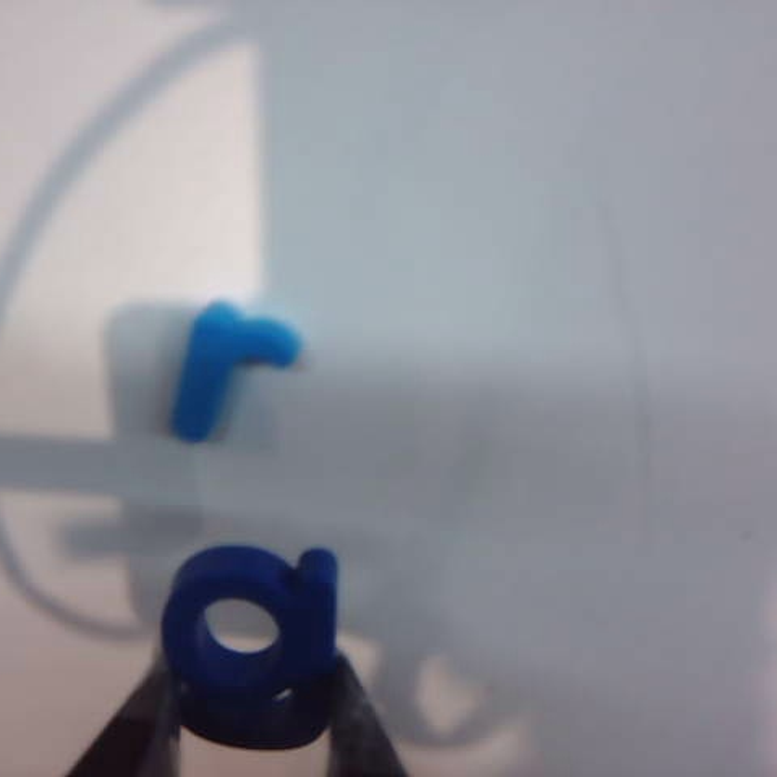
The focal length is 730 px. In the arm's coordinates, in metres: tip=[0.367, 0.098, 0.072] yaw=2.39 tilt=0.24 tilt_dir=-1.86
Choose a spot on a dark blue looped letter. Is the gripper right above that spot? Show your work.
Dark blue looped letter: at (246, 624)
Going straight down, the gripper lands at: (261, 640)
Gap right in the image ≈ -0.010 m
Gap up in the image ≈ -0.022 m (as if seen from straight overhead; perspective puts the point's pixel above the landing spot)
Image right, in the arm's axes = (cos(yaw), sin(yaw)) = (cos(2.39), sin(2.39)) = (-0.731, 0.683)
Image up, in the arm's axes = (-sin(yaw), cos(yaw)) = (-0.683, -0.731)
Move = gap right × image right + gap up × image up = -0.010 × (-0.731, 0.683) + (-0.022) × (-0.683, -0.731) = (0.022, 0.009) m
Target = tip + move = (0.367, 0.098) + (0.022, 0.009) = (0.389, 0.107) m
Length of the move = √(0.022² + 0.009²) = 0.024 m
Lined up (within 0.02 m)? 0.024 ≥ 0.02, so no
